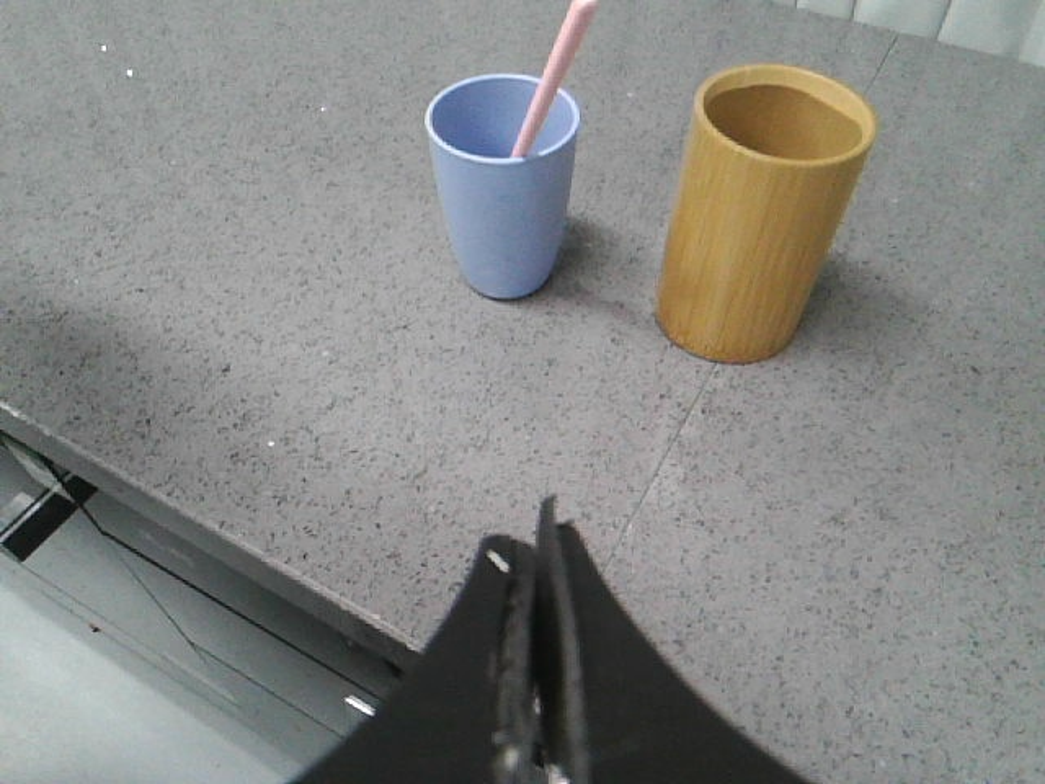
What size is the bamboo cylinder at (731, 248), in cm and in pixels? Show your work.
Physical span ≈ 14.9 cm
Edge pixels: (690, 349), (804, 69)
Span in pixels = √((804 − 690)² + (349 − 69)²) = 302 px
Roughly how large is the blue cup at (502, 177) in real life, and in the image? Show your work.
Physical span ≈ 12.1 cm
Edge pixels: (502, 75), (502, 298)
Span in pixels = 298 − 75 = 223 px
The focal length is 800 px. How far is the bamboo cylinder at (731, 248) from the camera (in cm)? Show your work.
Depth = focal length × physical span / span in pixels = 800 × 14.9 / 302 = 39.5 cm
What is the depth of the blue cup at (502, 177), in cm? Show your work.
Depth = focal length × physical span / span in pixels = 800 × 12.1 / 223 = 43.4 cm
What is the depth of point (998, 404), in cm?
42.5
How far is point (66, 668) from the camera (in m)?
1.115
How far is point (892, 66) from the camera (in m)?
0.648
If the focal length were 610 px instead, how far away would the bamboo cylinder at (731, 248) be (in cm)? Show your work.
Depth = focal length × physical span / span in pixels = 610 × 14.9 / 302 = 30.1 cm
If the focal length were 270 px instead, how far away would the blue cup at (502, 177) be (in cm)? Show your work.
Depth = focal length × physical span / span in pixels = 270 × 12.1 / 223 = 14.7 cm
